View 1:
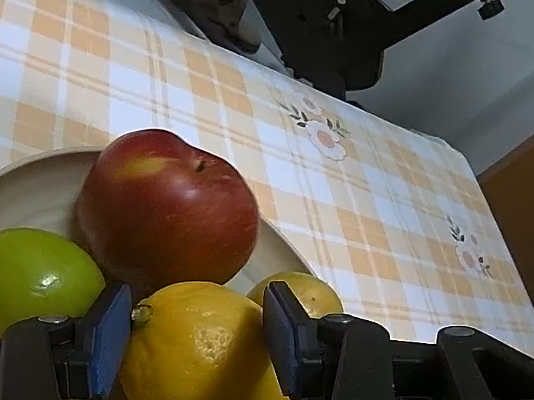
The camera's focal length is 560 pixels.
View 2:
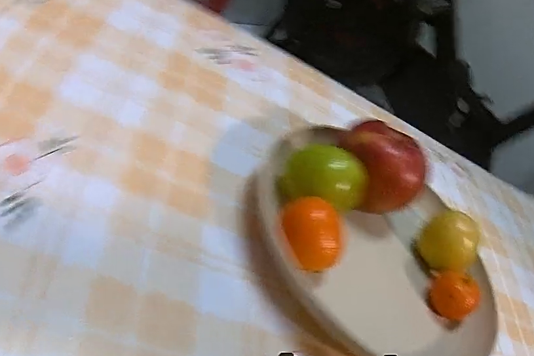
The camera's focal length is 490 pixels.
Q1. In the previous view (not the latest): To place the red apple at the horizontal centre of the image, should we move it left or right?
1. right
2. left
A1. 1

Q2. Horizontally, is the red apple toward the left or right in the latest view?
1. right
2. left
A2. 1

